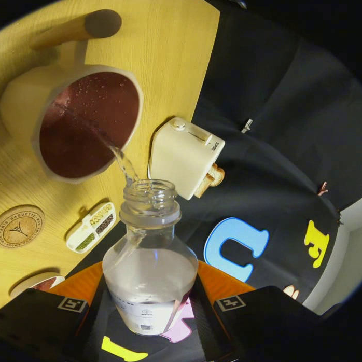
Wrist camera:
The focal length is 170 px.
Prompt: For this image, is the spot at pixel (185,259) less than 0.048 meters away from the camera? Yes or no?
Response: No

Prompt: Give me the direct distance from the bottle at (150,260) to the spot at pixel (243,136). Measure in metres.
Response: 1.065

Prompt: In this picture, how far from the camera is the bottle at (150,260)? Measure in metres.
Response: 0.088

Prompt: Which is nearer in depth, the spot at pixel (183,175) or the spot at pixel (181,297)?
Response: spot at pixel (181,297)

